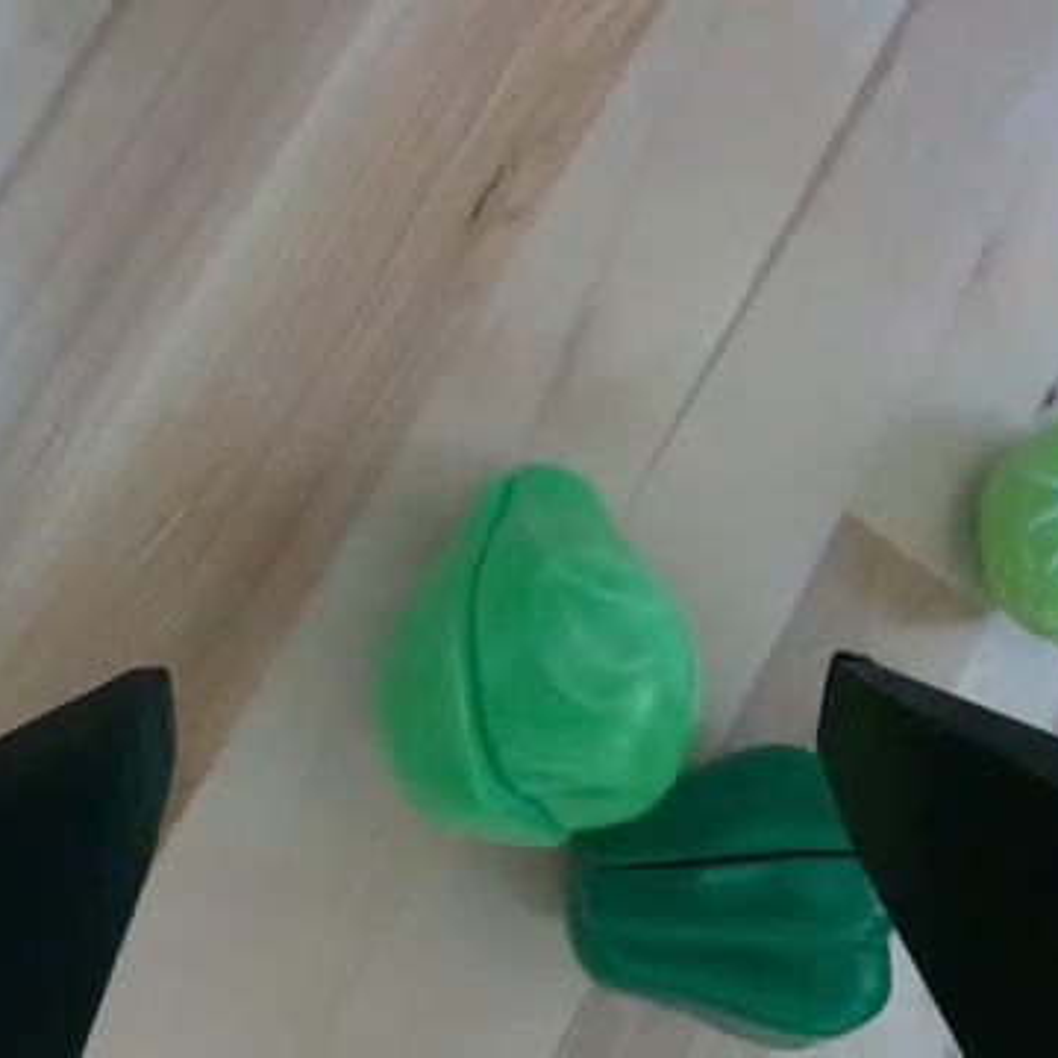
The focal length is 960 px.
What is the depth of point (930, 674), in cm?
20.5
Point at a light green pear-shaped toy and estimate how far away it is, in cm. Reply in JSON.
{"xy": [542, 677], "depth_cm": 13.2}
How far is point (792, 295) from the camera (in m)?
0.191
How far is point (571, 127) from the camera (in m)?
0.175
